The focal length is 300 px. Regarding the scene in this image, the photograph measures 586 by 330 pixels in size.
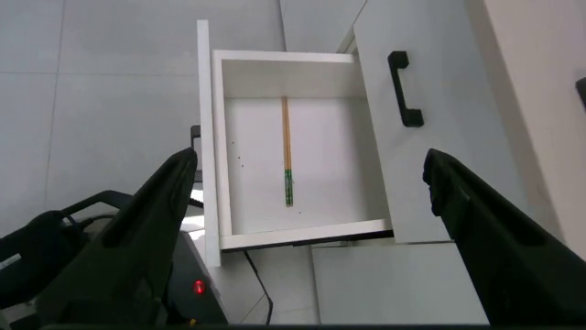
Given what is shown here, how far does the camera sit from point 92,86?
0.967 m

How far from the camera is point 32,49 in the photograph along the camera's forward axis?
97.3 cm

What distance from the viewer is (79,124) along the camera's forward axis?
933 mm

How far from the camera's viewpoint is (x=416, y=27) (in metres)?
0.361

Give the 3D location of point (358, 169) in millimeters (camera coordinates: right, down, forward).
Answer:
(149, 6, 639)

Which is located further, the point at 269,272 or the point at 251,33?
the point at 251,33

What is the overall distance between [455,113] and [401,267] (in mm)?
227

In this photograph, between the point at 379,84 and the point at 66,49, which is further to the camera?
the point at 66,49

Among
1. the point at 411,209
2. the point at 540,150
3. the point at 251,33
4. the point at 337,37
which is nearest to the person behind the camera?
the point at 540,150

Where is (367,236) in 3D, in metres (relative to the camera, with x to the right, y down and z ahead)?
(0.144, 0.129, 0.543)

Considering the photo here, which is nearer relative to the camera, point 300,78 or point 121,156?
point 300,78

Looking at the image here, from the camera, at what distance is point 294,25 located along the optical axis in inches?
34.39

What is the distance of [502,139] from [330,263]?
19.97 inches

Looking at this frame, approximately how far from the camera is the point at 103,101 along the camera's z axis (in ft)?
3.151

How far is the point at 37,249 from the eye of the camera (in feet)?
1.840

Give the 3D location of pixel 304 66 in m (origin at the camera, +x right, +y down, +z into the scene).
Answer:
(0.029, -0.185, 0.550)

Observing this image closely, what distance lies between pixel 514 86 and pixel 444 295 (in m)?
0.234

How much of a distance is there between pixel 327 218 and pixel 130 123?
0.725 meters

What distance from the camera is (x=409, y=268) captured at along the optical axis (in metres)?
0.399

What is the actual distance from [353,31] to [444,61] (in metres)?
0.257

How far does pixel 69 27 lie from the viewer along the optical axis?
1007 millimetres

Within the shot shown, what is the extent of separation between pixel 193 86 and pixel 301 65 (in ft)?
1.904

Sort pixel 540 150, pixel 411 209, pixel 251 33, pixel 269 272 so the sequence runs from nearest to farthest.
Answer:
pixel 540 150 < pixel 411 209 < pixel 269 272 < pixel 251 33
